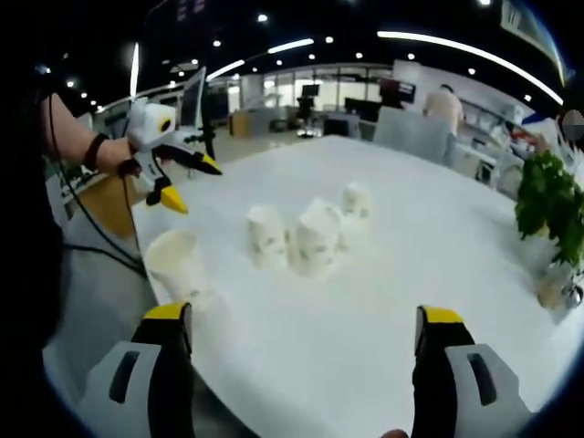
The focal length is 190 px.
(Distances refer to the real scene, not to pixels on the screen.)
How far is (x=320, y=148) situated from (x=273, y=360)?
2.940 feet

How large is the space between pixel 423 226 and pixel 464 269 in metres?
0.142

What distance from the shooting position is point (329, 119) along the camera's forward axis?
4.099 metres

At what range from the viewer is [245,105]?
469.6 cm

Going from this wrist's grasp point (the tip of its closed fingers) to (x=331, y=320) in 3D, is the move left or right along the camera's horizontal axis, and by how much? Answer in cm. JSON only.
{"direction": "right", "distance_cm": 2.6}

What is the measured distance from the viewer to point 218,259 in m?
0.298

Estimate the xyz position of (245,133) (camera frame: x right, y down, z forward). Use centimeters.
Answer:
(-148.0, -236.0, 464.2)

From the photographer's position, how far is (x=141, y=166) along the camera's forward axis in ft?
0.675

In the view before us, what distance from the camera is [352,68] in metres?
3.994

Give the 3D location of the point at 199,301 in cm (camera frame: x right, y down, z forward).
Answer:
(-12.8, 10.0, 20.4)

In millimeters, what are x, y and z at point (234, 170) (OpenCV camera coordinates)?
(-240, -185, 646)

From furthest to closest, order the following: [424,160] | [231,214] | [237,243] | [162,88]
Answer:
[162,88], [424,160], [231,214], [237,243]

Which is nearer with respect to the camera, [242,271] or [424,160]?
[242,271]

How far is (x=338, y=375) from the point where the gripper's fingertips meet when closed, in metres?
0.116

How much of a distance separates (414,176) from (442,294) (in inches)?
21.49

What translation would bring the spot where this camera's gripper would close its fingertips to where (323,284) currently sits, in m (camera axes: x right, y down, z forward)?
(0.020, 0.033, 0.136)

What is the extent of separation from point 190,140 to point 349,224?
0.577 meters

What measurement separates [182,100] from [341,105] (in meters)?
5.293

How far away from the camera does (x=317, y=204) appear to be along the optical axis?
0.313 m

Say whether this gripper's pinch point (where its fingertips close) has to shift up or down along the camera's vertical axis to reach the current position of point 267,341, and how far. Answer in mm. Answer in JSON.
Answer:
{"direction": "down", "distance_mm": 83}

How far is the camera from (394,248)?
322 mm

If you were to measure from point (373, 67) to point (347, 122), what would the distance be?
2153 mm

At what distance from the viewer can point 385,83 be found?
2.145 meters

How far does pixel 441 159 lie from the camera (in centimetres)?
83.7

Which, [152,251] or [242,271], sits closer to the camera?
[152,251]

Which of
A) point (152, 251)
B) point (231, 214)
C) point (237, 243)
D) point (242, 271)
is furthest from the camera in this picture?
point (231, 214)

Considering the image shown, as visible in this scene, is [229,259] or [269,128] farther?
[269,128]
